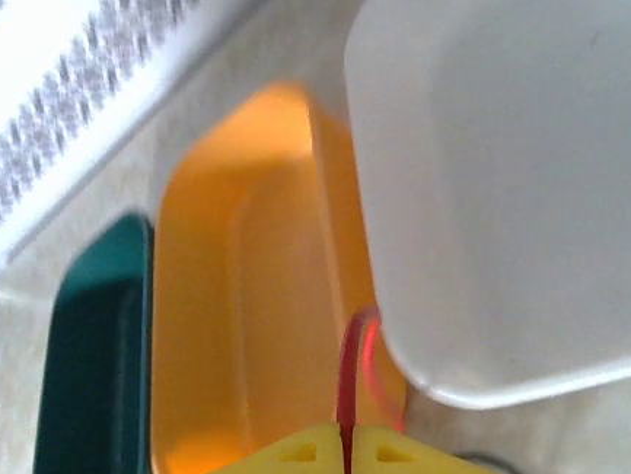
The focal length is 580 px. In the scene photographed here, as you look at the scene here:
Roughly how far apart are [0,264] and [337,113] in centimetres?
69.7

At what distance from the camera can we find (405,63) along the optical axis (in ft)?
1.125

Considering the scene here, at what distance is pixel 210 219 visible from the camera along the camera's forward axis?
0.445 metres

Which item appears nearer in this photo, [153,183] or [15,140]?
[153,183]

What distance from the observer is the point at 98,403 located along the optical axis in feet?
1.669

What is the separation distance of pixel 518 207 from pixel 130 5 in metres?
0.447

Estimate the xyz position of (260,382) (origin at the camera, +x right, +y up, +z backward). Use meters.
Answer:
(-0.037, -0.098, -0.389)

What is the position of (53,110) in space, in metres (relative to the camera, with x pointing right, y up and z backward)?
(-0.297, 0.144, -0.661)

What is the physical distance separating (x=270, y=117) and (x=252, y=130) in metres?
0.017

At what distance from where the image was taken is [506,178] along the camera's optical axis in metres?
0.302

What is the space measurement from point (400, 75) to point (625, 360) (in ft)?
0.679

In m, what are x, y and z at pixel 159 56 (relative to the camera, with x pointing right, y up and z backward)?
(-0.166, 0.193, -0.618)

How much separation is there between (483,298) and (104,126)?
1.798ft

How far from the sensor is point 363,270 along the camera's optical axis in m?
0.293

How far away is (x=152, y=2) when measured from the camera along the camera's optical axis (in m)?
0.566

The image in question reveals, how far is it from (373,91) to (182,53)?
360mm

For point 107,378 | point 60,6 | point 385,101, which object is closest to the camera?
point 385,101

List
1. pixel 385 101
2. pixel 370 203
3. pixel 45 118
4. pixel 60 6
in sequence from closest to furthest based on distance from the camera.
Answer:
1. pixel 370 203
2. pixel 385 101
3. pixel 60 6
4. pixel 45 118

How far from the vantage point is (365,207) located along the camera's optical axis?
27.8 centimetres

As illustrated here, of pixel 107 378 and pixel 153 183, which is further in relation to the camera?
pixel 153 183

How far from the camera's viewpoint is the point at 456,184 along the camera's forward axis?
32.2 centimetres

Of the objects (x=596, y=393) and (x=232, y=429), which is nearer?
(x=596, y=393)

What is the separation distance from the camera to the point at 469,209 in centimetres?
31.1
